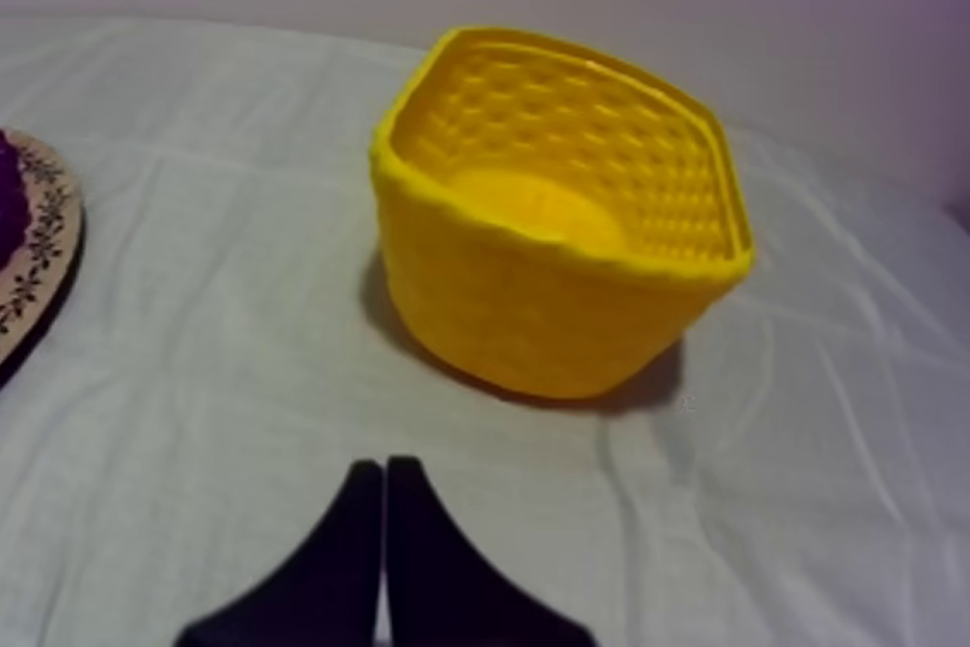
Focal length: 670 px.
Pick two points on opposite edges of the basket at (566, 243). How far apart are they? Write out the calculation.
Actual span ≈ 15.8 cm
Edges: (376, 133), (712, 300)
Span in the image = √((712 - 376)² + (300 - 133)²) = 375 px
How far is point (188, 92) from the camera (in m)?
0.482
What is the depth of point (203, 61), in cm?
52.2
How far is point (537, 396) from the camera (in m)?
0.330
